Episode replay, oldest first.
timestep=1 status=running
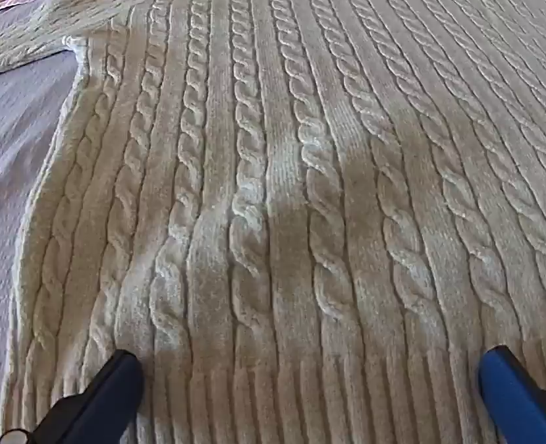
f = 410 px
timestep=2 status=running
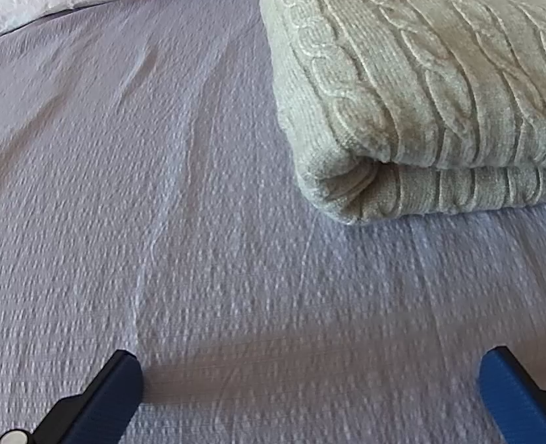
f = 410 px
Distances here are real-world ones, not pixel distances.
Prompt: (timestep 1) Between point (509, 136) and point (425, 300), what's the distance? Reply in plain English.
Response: roughly 97 mm

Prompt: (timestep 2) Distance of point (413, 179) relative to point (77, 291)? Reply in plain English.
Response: Approximately 123 mm.

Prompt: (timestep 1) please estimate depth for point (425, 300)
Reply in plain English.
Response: 118 mm, roughly.

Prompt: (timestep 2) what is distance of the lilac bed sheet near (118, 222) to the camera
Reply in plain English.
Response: The depth is 148 mm.

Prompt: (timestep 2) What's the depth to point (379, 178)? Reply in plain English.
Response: 129 mm from the camera.

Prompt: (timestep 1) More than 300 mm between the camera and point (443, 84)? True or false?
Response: False

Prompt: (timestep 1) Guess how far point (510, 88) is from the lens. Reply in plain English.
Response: Roughly 183 mm.

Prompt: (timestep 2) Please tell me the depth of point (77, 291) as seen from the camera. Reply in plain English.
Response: Close to 132 mm.

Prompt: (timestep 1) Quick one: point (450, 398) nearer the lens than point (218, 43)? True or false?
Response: True

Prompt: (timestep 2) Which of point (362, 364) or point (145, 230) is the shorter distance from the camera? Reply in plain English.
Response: Looks like point (362, 364).

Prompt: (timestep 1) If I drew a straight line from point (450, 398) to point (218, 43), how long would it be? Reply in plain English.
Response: My estimate is 214 mm.

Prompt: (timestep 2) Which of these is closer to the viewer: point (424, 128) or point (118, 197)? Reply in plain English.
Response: Going with point (424, 128).

